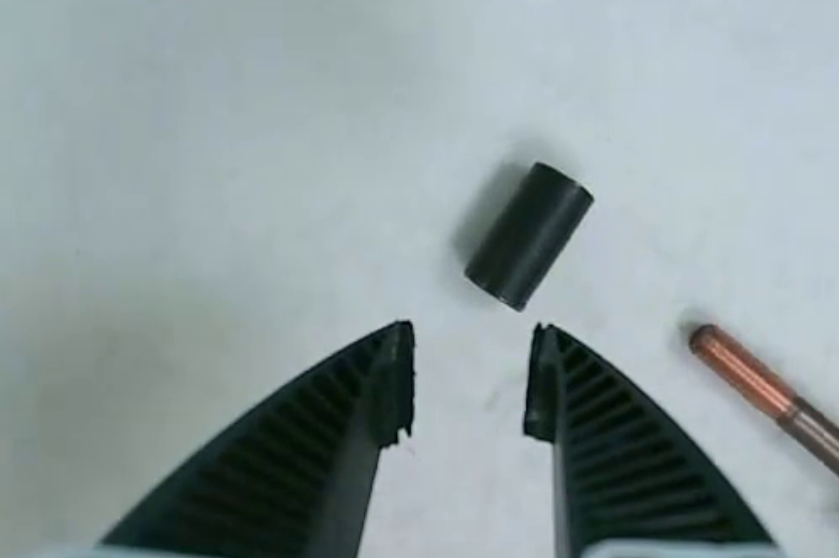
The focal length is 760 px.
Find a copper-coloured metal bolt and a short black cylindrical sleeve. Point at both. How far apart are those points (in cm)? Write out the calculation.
Copper-coloured metal bolt: pixel (819, 433), depth: about 19.0 cm
Short black cylindrical sleeve: pixel (530, 237), depth: about 18.7 cm
Gap across the image: about 8.7 cm
Depth gap = 19.0 - 18.7 = 0.3 cm
Straight-line distance = sqrt(gap across the image^2 + depth gap^2) = sqrt(8.7^2 + 0.3^2) = 8.7 cm
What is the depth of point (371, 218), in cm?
19.7
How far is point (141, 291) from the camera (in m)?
0.196
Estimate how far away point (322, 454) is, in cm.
9.9
